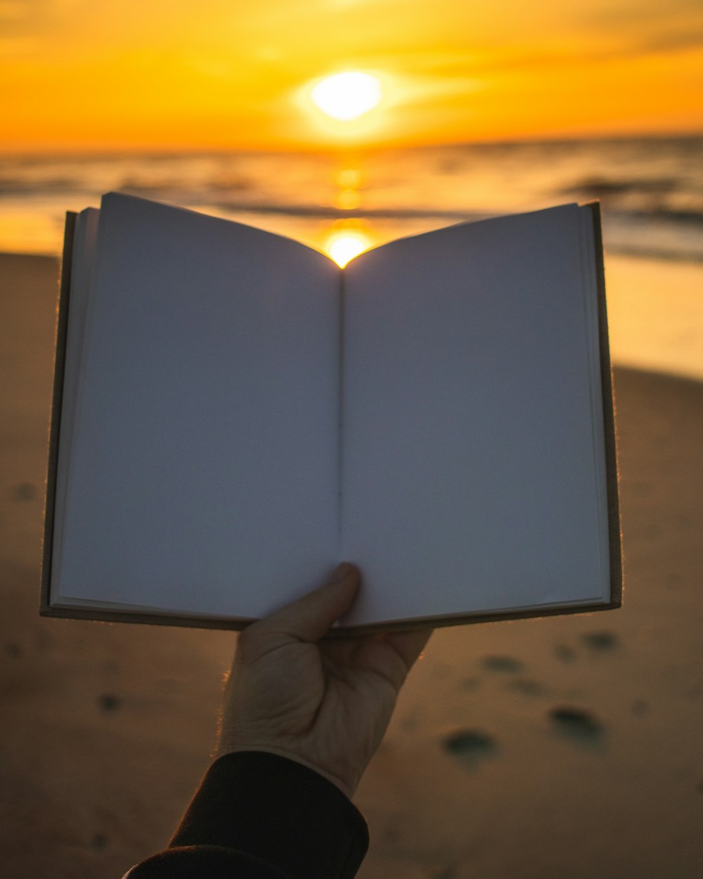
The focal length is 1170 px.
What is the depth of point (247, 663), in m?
0.582
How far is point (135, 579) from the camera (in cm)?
56.0
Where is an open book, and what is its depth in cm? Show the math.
Location: (331, 422)
Edges: (55, 422), (612, 426)
Apparent size = √((612 - 55)² + (426 - 422)²) = 557 px
True size ≈ 27.7 cm
Depth = focal length × true size / apparent size = 1170 × 27.7 / 557 = 58.2 cm
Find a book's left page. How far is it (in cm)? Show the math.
Location: (199, 418)
Edges: (188, 612), (213, 218)
Apparent size = √((213 - 188)² + (612 - 218)²) = 395 px
True size ≈ 19.7 cm
Depth = focal length × true size / apparent size = 1170 × 19.7 / 395 = 58.4 cm
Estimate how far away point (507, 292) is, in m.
0.588
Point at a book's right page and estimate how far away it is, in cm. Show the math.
Location: (474, 422)
Edges: (464, 612), (485, 222)
Apparent size = √((485 - 464)² + (612 - 222)²) = 391 px
True size ≈ 19.4 cm
Depth = focal length × true size / apparent size = 1170 × 19.4 / 391 = 58.1 cm
